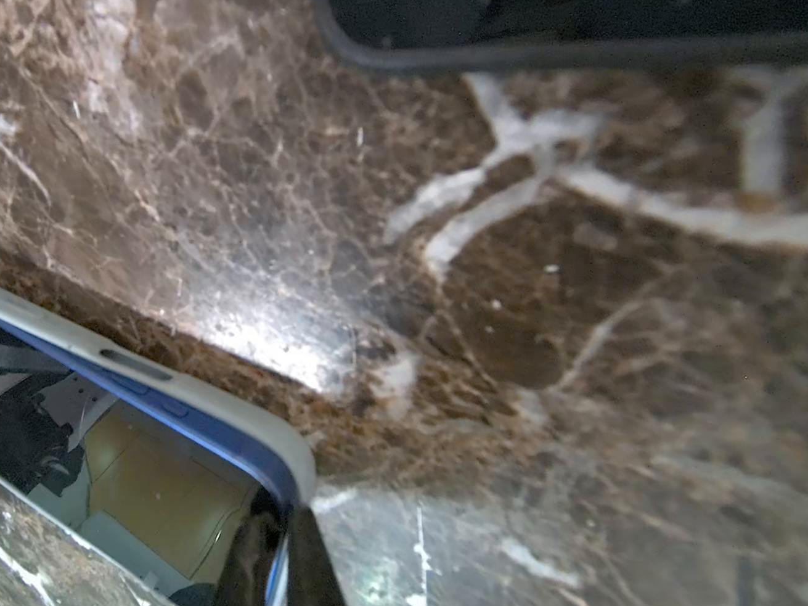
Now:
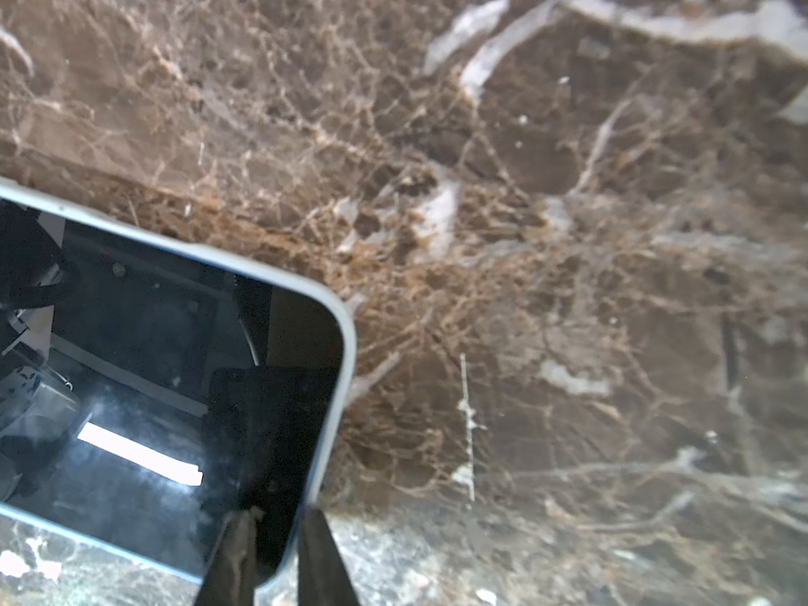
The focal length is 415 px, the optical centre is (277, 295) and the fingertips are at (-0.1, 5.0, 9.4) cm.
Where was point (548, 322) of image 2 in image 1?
[513, 505]
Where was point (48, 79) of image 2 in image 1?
[61, 209]
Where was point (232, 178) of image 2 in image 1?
[206, 312]
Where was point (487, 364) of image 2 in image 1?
[443, 522]
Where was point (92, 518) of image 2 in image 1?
[126, 563]
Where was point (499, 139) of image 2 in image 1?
[466, 320]
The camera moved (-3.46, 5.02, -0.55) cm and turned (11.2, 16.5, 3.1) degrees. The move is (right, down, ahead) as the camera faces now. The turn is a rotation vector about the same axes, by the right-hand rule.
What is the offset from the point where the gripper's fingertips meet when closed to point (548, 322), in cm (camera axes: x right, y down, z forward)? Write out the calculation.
Match in image 1: (513, 505)
Lens distortion: small
Corrected for the turn = (513, 505) rotated by (-11.2, -16.5, -3.1) degrees = (404, 575)
Disparity in y = 575 - 322 = 253 px
Pixels from centre = 575 - 295 = 280 px
Depth = (focal length · move down - pixels from centre · move ahead) / disparity = (415 · 5.02 - 280 · (-0.55)) / 253 = (2083.3 - (-154)) / 253 = 2237.3 / 253 = 8.8 cm
Right of the camera = (x - centre x) · depth / focal length = (548 - 277) · 8.8 / 415 = 5.7 cm
Down from the camera = (y - centre y) · depth / focal length = (322 - 295) · 8.8 / 415 = 0.6 cm
Offset = (right, down, depth) - fingertips = (5.7, 0.6, 8.8) - (-0.1, 5.0, 9.4) = (5.8, -4.4, -0.6) cm
Between the fingers? no
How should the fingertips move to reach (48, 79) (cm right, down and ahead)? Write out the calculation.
Match in image 1: (61, 209)
Lens distortion: small
Corrected for the turn = (61, 209) rotated by (-11.2, -16.5, -3.1) degrees = (-120, 300)
Disparity in y = 300 - 79 = 221 px
Pixels from centre = 300 - 295 = 5 px
Depth = (focal length · move down - pixels from centre · move ahead) / disparity = (415 · 5.02 - 5 · (-0.55)) / 221 = (2083.3 - (-2.75)) / 221 = 2086.05 / 221 = 9.4 cm
Right of the camera ≈ -5.2 cm
Down from the camera ≈ -4.6 cm
Offset = (right, down, depth) - fingertips = (-5.2, -4.6, 9.4) - (-0.1, 5.0, 9.4) = (-5.1, -9.6, 0.0) cm
Between the fingers? no
